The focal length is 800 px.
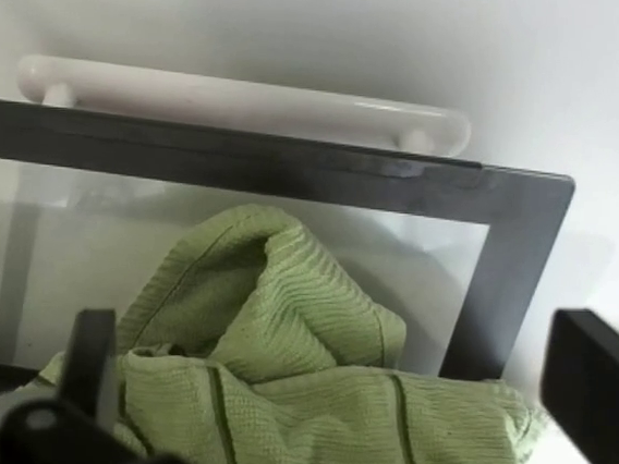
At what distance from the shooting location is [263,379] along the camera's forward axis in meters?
0.335

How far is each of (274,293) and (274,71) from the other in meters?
0.113

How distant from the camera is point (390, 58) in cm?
37.6

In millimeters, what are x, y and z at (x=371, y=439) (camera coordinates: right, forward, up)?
(24, 326, -83)

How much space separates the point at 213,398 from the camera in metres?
0.319

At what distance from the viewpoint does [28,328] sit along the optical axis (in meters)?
0.396

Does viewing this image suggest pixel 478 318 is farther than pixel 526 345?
No

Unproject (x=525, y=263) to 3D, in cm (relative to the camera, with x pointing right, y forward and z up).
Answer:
(8.7, 34.7, -1.3)

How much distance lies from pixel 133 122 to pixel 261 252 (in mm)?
77

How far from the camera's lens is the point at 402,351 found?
14.43 inches

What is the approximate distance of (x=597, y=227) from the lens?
0.409 meters

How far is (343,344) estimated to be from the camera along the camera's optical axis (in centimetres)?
34.6

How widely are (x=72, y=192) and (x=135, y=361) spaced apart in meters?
0.080

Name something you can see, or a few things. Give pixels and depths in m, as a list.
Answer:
- microwave door [234,150]: 0.325 m

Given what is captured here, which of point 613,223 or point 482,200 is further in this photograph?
point 613,223

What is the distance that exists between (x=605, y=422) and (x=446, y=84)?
10.04 inches

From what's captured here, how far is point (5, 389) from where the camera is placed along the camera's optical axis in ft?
1.339

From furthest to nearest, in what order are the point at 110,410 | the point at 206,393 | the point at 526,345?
the point at 526,345
the point at 206,393
the point at 110,410
